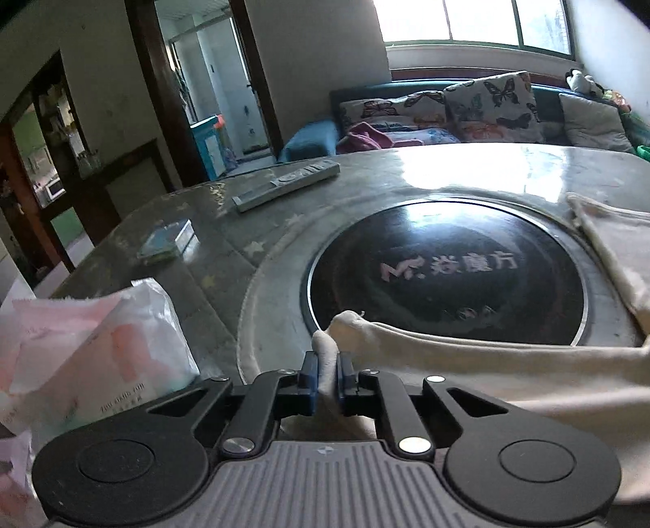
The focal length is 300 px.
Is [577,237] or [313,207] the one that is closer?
[577,237]

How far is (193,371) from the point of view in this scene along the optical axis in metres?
0.186

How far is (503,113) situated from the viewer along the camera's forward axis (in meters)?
1.347

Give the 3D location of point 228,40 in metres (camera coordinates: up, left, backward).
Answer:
(3.260, 1.274, -2.815)

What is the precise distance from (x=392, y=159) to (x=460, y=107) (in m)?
1.456

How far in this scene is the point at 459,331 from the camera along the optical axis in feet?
0.591

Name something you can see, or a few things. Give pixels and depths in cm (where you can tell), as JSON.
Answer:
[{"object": "remote", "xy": [286, 185], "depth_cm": 39.8}, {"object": "small box", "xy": [166, 242], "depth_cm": 33.7}, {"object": "round black glass plate", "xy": [447, 276]}, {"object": "tissue pack", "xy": [93, 353], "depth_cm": 14.0}]

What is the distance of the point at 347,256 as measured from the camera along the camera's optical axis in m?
0.267

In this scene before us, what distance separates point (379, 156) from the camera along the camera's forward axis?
1.526 ft

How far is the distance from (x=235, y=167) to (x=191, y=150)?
4.401 feet

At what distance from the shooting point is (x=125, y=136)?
1.759 m

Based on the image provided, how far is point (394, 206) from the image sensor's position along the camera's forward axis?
1.046ft

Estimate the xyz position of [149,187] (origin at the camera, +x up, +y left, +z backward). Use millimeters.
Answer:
(806, 1417, -2028)

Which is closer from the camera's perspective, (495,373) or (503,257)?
(495,373)

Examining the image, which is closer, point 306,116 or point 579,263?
point 579,263

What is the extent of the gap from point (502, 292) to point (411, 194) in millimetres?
182

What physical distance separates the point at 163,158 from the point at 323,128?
1.359 metres

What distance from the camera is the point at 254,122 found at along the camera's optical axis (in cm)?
356.7
